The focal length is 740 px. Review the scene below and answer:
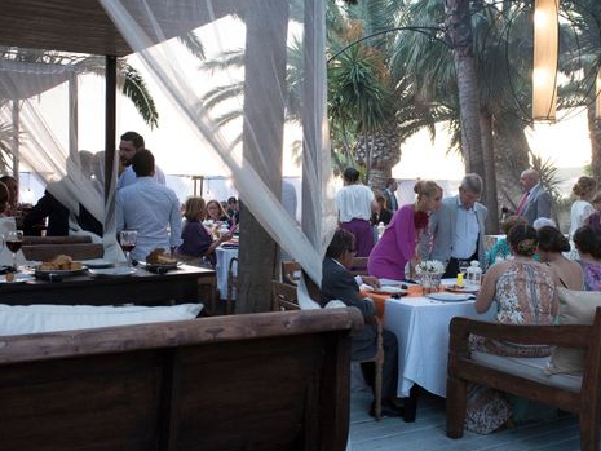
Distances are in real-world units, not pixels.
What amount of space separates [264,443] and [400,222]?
3.50 meters

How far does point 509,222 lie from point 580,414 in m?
2.33

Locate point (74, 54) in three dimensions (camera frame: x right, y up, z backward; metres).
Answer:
(-2.26, 1.71, -7.58)

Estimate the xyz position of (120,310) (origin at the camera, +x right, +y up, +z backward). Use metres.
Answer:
(-0.60, -0.29, -2.53)

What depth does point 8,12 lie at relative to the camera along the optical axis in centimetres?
541

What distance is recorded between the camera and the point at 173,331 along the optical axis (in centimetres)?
225

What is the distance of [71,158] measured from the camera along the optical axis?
676cm

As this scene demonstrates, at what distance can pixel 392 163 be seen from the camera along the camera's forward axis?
2594cm

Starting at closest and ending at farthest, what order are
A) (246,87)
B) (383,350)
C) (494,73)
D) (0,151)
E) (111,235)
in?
(246,87) → (383,350) → (111,235) → (0,151) → (494,73)

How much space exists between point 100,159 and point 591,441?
4.84m

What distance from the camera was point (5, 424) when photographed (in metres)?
2.14

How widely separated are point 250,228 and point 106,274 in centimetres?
98

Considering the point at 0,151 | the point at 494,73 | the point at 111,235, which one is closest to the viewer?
the point at 111,235

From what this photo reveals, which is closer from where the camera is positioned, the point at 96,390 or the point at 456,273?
the point at 96,390

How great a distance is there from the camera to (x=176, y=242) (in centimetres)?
600

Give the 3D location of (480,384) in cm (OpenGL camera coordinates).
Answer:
(105, -93, -430)

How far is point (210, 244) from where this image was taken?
859 cm

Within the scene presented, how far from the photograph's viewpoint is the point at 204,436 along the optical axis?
2.51m

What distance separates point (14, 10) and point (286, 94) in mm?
2927

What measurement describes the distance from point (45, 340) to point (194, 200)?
6182 mm

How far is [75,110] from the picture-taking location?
22.5 ft

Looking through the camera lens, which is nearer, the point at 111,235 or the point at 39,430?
the point at 39,430

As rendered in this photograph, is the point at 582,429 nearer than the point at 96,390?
No
